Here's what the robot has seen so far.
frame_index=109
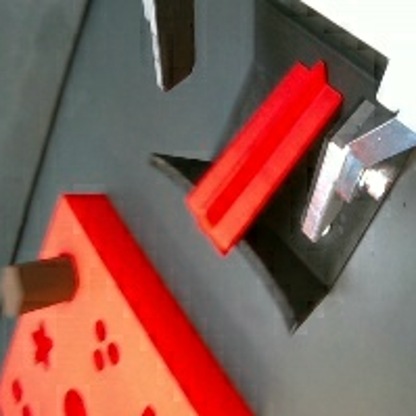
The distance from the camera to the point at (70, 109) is 38.2cm.
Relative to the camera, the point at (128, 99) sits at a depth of 33.0cm.
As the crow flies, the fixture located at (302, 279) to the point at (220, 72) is 14.3cm.
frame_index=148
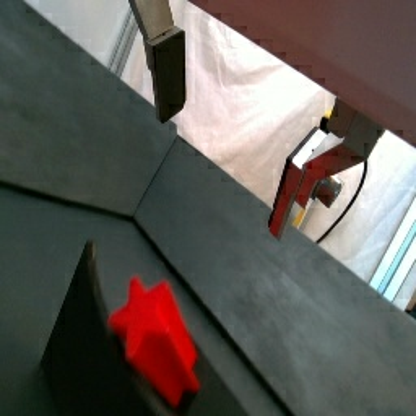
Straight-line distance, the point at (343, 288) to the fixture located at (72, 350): 36.6cm.
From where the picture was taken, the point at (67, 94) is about 39.0cm away.
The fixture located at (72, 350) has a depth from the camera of 15.8cm.
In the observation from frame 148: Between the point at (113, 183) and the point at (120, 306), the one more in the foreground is the point at (120, 306).
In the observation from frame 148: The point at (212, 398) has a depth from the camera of 20.3cm.
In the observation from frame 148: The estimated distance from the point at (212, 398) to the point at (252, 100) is 51.7cm.
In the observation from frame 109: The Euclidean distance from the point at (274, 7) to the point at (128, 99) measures 17.5cm.
